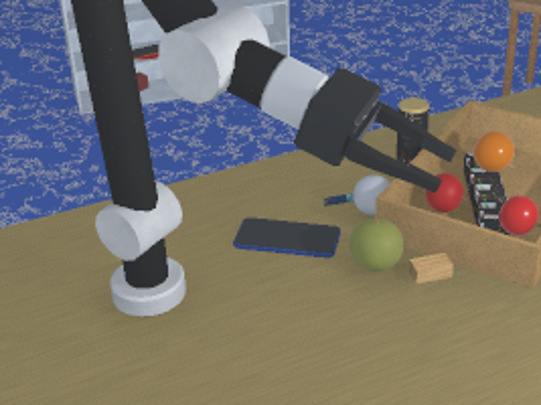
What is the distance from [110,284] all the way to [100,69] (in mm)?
339

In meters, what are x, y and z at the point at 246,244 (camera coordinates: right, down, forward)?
(-0.037, 0.064, 1.387)

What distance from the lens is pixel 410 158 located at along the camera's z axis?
59.79 inches

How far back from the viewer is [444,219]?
1.304 m

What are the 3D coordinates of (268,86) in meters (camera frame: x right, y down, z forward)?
(-0.002, -0.117, 0.886)

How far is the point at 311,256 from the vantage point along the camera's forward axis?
1.365 m

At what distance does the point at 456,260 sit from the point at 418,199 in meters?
0.180

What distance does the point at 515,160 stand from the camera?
157.0 cm

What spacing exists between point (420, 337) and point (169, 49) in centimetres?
54.9

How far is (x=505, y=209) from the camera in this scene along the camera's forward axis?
1318 mm

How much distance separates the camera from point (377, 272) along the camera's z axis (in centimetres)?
132.7

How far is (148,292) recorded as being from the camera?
1.257 meters

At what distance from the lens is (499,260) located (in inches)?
50.55
